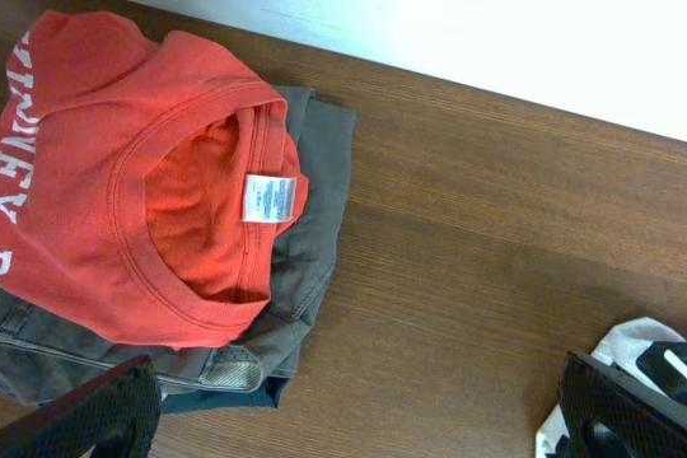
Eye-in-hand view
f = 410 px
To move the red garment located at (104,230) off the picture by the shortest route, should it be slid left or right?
left
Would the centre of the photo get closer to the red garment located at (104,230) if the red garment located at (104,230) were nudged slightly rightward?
yes
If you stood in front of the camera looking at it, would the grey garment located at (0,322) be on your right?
yes
